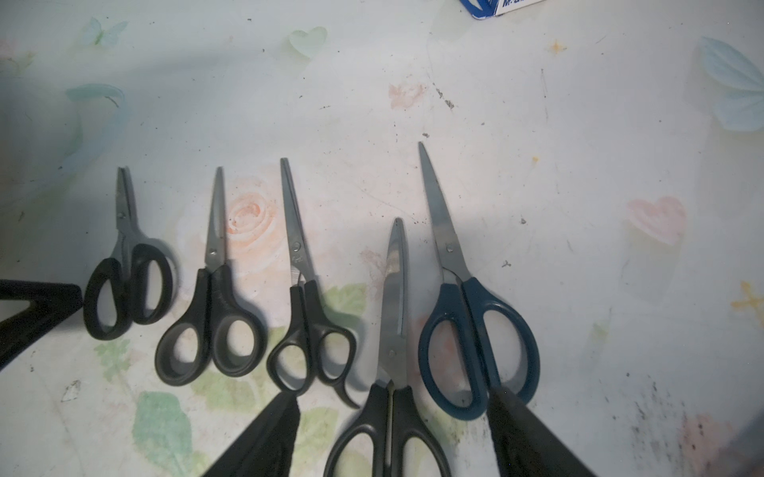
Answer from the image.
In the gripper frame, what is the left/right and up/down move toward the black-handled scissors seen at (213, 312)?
left by 11.1 cm, down by 2.5 cm
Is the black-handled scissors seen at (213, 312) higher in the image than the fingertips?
yes
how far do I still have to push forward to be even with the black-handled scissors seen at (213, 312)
around 7.3 cm
